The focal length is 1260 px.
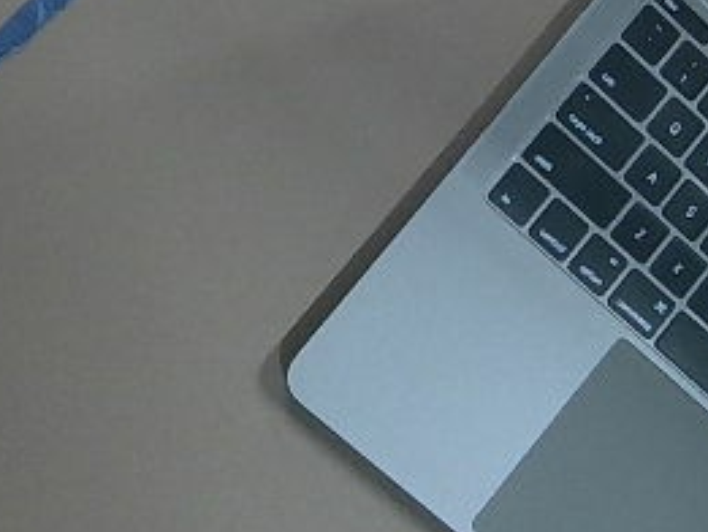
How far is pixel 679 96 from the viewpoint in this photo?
0.447 m

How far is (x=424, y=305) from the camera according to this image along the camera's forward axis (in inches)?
17.16

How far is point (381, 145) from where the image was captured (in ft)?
1.414

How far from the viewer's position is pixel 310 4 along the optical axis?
0.423 metres

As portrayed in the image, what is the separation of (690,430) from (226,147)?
19.5cm

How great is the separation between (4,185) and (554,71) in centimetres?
18.9

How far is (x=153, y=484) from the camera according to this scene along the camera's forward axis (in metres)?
0.427

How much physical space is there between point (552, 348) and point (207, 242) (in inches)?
4.95

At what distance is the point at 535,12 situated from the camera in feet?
1.432

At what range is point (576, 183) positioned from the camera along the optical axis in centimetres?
44.2

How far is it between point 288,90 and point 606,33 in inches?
4.54

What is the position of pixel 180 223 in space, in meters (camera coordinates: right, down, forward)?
(-0.057, -0.014, 0.422)

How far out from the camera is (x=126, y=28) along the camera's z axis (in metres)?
0.413

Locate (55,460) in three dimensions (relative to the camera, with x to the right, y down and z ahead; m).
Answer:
(-0.096, 0.062, 0.421)

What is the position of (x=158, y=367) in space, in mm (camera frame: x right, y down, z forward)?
(-64, 33, 425)

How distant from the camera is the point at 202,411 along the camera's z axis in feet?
1.405

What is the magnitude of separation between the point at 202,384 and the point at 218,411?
11 millimetres

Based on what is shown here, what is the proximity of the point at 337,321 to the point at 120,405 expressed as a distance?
75 millimetres
